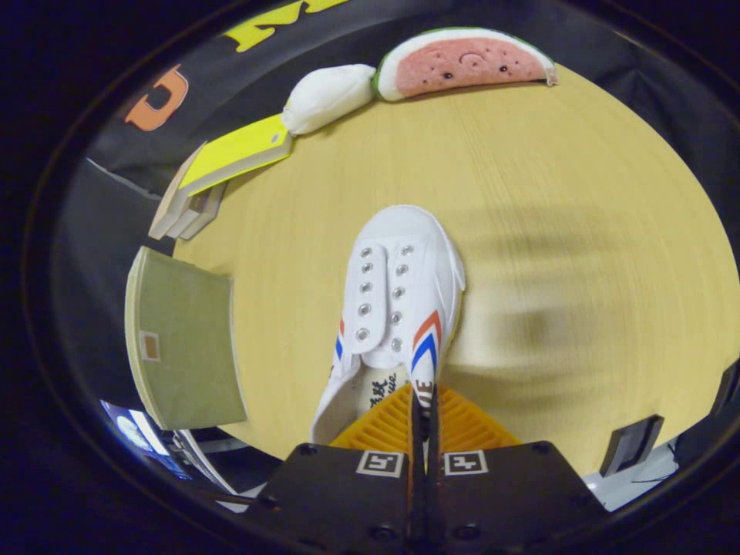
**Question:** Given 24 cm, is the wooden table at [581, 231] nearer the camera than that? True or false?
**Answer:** true

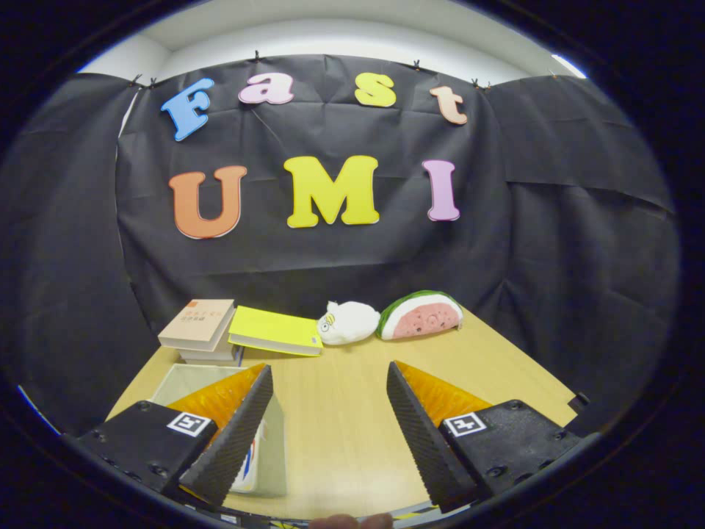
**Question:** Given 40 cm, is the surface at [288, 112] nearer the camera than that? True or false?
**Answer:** false

